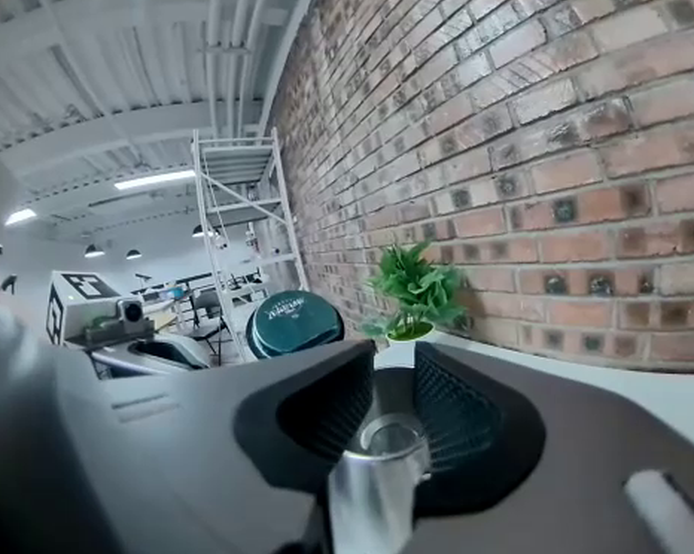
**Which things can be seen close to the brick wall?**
leafy plant, dark green round-topped object, metal scaffold

**What depth does the camera see the spot at pixel 492,295 at? In cm, please. No need to be exact.**
42 centimeters.

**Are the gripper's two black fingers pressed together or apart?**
apart

**Along the camera's viewing axis, how much farther is the spot at pixel 185,255 than the spot at pixel 277,224? In cm, please. No need to be exact.**
248 centimeters.

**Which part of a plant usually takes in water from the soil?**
the roots

**Could you estimate how much farther the spot at pixel 316,155 is from the camera than the green lid at 295,323? In cm, please. No need to be exact.**
81 centimeters.

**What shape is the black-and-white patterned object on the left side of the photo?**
cube

**Let me know the depth of the spot at pixel 280,85. In cm, please. No need to be exact.**
132 centimeters.

